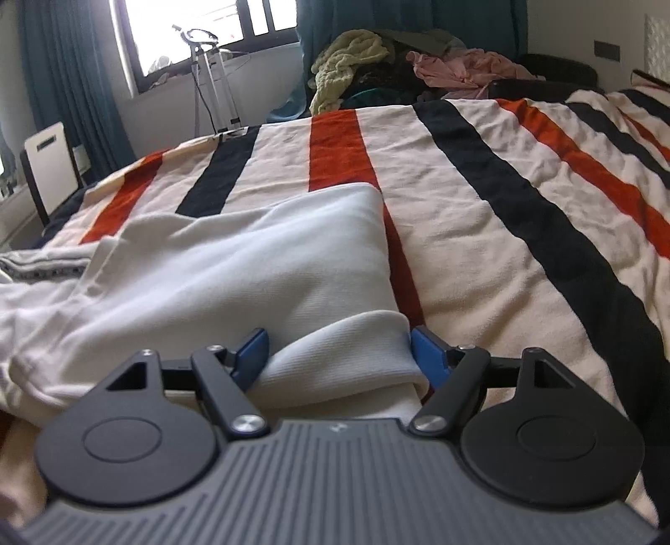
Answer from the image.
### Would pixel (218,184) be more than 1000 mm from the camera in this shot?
Nope.

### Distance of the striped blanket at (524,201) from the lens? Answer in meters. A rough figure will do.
About 0.30 m from the camera.

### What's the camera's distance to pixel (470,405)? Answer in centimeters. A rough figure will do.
Approximately 6 cm.

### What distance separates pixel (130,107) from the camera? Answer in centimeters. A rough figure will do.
Approximately 137 cm.

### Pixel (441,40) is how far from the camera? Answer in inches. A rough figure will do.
Approximately 44 in.

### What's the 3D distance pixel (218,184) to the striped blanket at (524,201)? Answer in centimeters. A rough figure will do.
Estimated: 43 cm.

